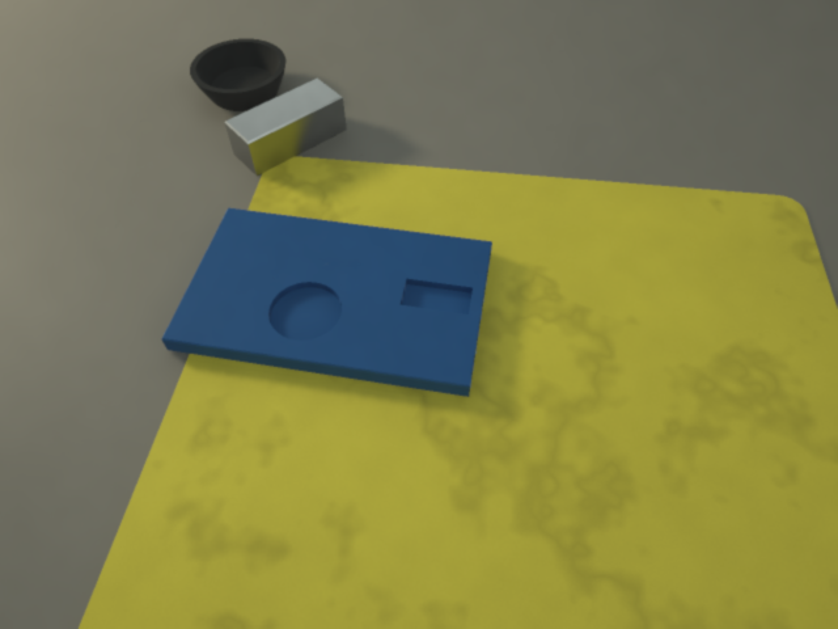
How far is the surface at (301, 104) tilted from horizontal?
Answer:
~0°.
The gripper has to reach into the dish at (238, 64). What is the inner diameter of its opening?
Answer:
~47 millimeters.
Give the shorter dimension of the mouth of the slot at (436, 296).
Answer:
~15 millimeters.
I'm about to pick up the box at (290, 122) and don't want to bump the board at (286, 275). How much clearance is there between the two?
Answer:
~32 millimeters.
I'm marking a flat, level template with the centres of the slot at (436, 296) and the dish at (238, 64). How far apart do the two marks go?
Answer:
~196 millimeters.
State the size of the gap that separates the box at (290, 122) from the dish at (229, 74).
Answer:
~20 millimeters.
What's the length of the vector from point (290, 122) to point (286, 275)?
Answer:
~92 millimeters.
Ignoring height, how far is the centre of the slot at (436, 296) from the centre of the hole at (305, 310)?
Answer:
~56 millimeters.
